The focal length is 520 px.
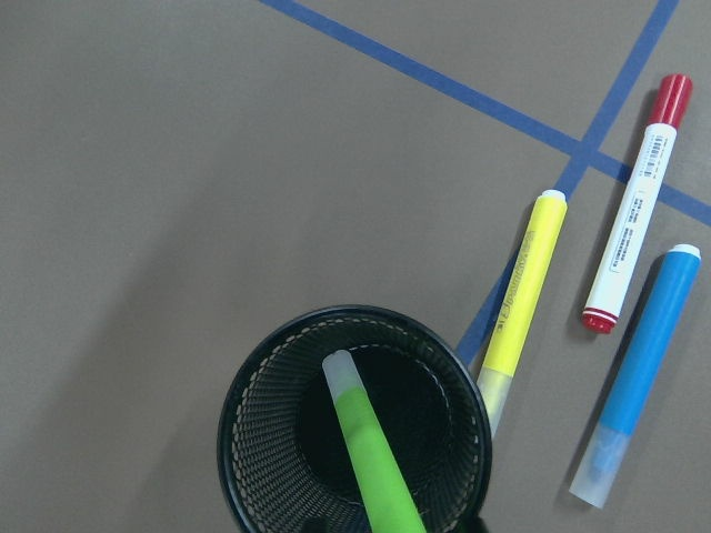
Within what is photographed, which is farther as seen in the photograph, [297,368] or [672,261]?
[672,261]

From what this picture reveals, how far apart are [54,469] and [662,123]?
1.194ft

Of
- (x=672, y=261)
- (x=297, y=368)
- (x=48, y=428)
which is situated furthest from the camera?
(x=48, y=428)

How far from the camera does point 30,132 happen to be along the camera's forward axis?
0.32 meters

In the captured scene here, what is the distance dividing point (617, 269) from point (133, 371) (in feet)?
0.83

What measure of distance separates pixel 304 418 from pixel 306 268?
7.9cm

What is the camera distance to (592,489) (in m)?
0.23

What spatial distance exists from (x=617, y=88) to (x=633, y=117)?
0.063 ft

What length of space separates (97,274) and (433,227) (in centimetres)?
19.1

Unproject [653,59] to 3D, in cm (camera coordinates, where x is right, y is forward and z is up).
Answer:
(16.7, 28.7, 11.7)

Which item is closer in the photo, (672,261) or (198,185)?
(672,261)

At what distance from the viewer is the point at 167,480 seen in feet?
0.86

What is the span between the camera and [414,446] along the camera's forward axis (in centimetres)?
24.6

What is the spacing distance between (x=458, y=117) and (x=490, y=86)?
2.6cm

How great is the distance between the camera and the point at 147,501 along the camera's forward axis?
10.27 inches

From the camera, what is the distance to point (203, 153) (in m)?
0.30

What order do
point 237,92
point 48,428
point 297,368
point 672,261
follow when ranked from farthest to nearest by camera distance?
point 237,92 → point 48,428 → point 672,261 → point 297,368

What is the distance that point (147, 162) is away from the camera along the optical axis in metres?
0.30

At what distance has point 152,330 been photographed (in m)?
0.28

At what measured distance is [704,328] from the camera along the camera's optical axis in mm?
252

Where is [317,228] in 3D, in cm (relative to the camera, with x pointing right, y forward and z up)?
(-2.1, 28.4, 2.2)

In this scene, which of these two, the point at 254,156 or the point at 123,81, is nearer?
the point at 254,156

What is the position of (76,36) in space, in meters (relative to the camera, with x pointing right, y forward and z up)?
(-0.180, 0.331, 0.150)
